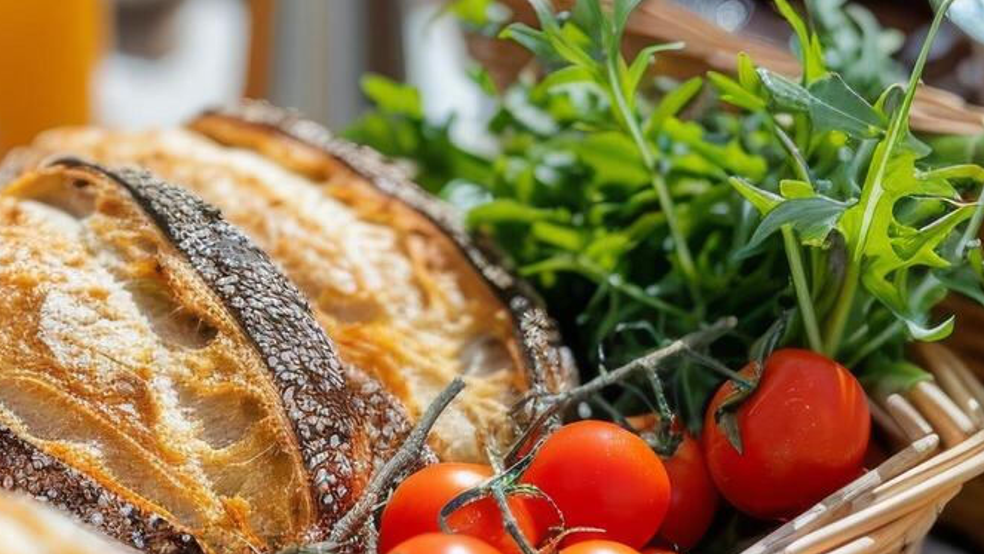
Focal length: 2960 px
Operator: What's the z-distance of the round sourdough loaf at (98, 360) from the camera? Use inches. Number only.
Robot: 26.0
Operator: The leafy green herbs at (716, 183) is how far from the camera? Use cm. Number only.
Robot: 70.7
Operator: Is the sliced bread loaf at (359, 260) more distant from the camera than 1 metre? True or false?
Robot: False
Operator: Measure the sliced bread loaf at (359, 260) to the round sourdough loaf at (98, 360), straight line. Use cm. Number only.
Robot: 7.6
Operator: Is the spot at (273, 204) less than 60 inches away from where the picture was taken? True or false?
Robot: True
